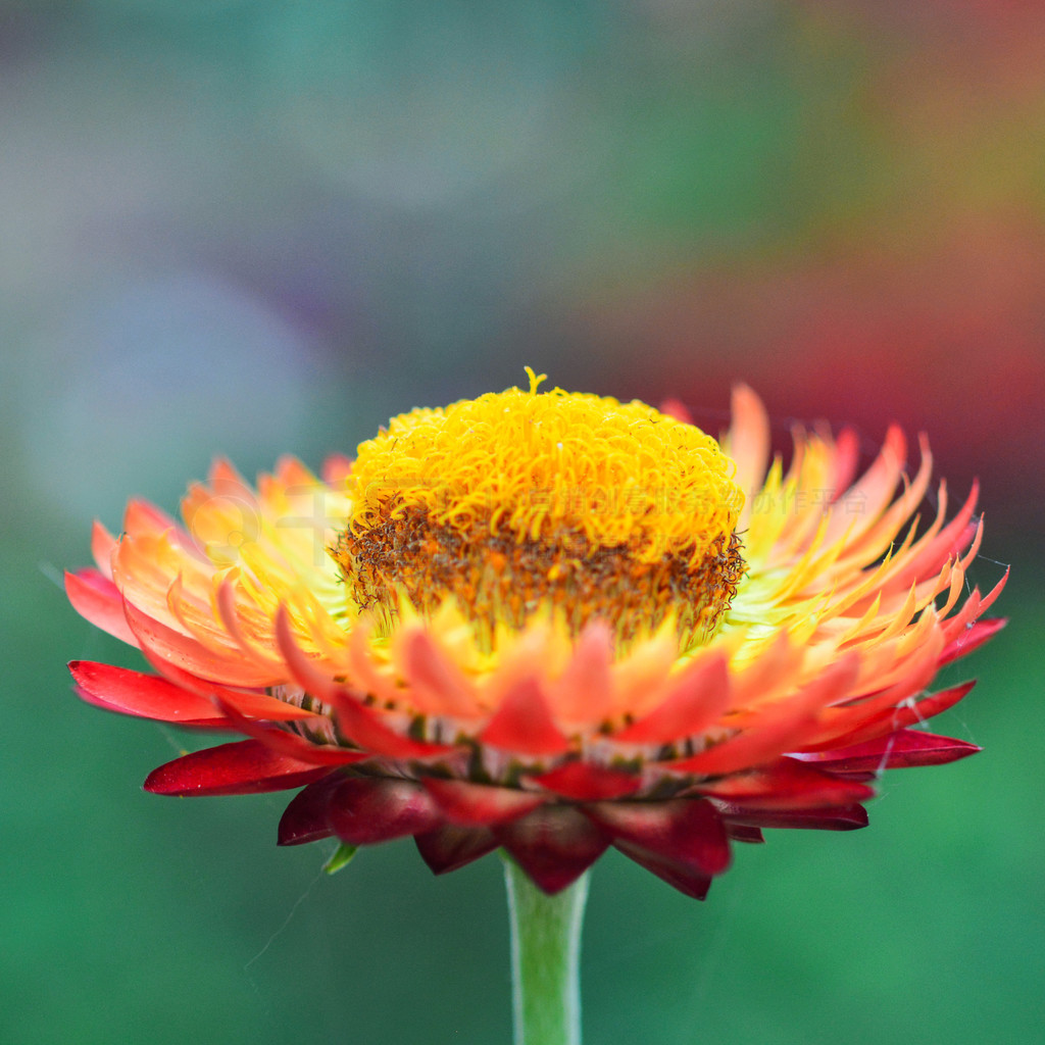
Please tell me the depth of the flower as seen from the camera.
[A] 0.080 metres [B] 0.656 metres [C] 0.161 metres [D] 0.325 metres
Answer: [A] 0.080 metres
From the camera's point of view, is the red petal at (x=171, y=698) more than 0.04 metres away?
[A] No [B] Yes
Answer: [B] Yes
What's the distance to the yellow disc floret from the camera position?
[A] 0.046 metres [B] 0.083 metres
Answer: [B] 0.083 metres
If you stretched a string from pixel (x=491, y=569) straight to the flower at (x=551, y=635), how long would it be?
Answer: 0.006 metres
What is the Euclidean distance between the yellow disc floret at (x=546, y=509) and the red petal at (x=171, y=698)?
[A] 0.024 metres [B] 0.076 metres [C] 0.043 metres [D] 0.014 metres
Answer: [A] 0.024 metres
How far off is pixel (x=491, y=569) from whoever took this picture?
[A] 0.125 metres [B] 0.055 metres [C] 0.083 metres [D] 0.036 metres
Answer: [C] 0.083 metres
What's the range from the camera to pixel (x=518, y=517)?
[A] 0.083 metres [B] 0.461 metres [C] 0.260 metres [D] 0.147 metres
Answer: [A] 0.083 metres
